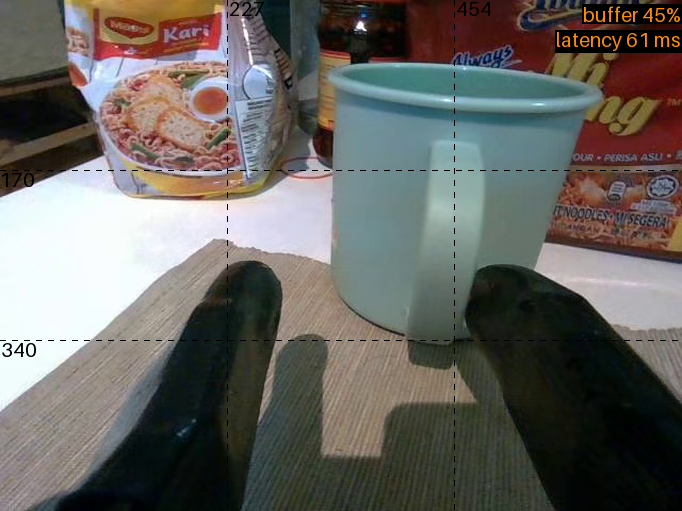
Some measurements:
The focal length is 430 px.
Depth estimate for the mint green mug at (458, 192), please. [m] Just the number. 0.096
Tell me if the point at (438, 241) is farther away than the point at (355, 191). No
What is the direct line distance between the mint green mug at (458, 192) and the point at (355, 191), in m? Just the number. 0.039
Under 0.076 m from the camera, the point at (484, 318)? No
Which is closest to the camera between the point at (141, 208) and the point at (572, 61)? point at (572, 61)
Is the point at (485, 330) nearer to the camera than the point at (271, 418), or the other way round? point at (485, 330)
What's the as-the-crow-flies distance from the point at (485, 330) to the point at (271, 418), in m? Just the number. 0.062
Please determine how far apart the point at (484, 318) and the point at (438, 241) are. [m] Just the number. 0.022
